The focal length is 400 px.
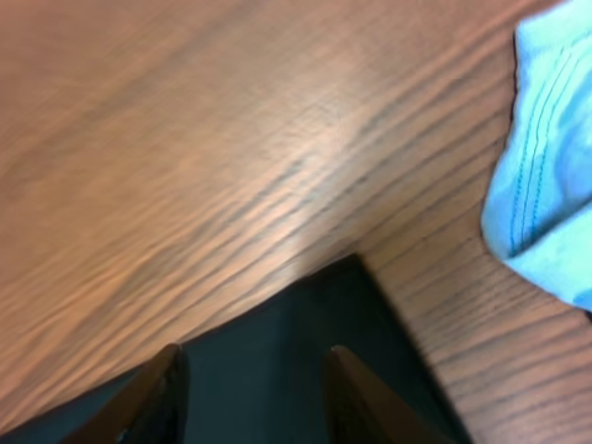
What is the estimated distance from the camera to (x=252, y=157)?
214 millimetres

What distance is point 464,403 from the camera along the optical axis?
0.674 feet

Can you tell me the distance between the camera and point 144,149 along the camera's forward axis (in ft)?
0.73

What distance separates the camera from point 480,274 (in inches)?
7.89

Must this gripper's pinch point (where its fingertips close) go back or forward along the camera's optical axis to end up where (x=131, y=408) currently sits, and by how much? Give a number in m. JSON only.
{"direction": "back", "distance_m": 0.034}

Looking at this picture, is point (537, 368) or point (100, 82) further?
point (100, 82)

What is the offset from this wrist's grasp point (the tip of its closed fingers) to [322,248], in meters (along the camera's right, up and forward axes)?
(0.023, 0.021, 0.117)

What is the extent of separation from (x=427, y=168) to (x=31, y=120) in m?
0.23

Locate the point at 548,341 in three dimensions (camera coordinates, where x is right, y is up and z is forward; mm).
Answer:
(116, -55, 198)

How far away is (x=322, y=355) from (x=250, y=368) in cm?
4.1

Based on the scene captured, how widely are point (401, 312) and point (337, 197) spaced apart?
0.07 metres

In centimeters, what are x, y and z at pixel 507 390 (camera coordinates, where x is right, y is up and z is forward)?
(10.1, -8.1, 20.2)

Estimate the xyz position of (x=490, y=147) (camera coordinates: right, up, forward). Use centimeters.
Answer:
(9.0, 3.5, 19.6)

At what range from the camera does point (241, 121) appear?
214 mm

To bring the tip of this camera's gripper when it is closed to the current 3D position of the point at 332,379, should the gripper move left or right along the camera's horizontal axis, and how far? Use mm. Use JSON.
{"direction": "right", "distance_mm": 18}

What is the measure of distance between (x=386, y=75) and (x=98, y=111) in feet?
0.54

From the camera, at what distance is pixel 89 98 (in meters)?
0.23

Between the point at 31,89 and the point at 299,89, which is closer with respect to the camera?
the point at 299,89

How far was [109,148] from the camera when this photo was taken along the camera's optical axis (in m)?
0.23

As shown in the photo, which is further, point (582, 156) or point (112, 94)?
point (112, 94)

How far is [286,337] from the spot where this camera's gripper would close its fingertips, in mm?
126

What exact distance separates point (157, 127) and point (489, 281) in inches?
7.49

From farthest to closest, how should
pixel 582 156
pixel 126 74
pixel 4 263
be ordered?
pixel 4 263, pixel 126 74, pixel 582 156

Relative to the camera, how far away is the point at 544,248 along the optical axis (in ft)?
0.55

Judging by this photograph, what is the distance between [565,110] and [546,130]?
1.0cm

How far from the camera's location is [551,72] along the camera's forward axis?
18.5cm

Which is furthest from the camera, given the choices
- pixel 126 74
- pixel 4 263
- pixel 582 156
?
pixel 4 263
